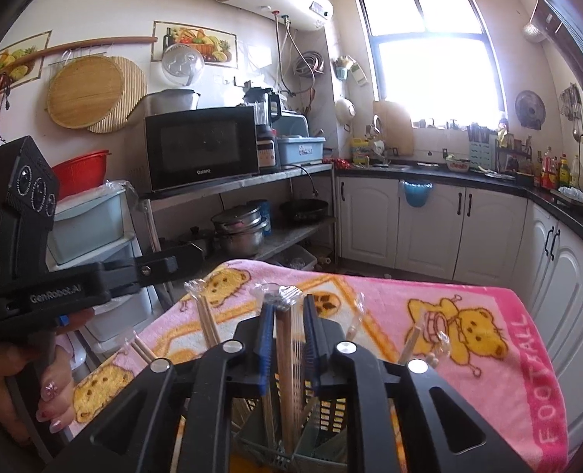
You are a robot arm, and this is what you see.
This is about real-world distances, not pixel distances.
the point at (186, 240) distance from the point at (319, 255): 84.1 centimetres
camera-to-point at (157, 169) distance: 65.1 centimetres
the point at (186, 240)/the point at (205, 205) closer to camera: the point at (186, 240)
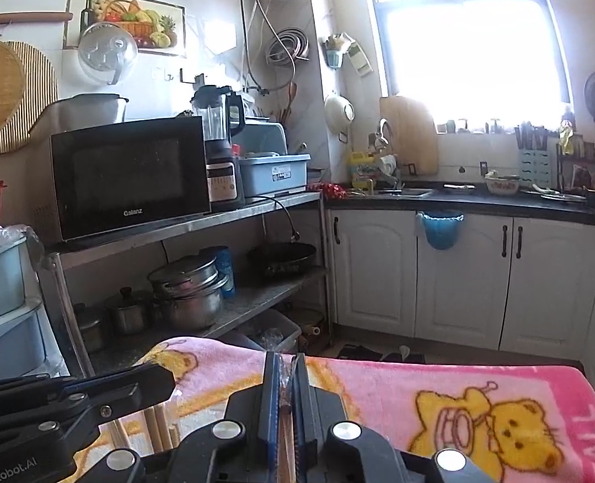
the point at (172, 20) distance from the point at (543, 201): 178.0 centimetres
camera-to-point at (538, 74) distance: 137.2 centimetres
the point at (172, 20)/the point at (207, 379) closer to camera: the point at (207, 379)
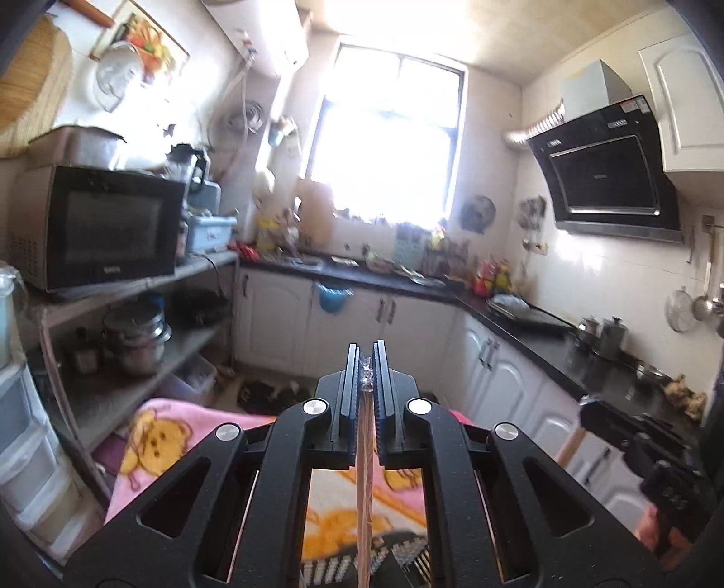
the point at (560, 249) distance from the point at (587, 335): 69.4 centimetres
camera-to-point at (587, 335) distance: 90.7 centimetres
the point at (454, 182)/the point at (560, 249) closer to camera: the point at (560, 249)
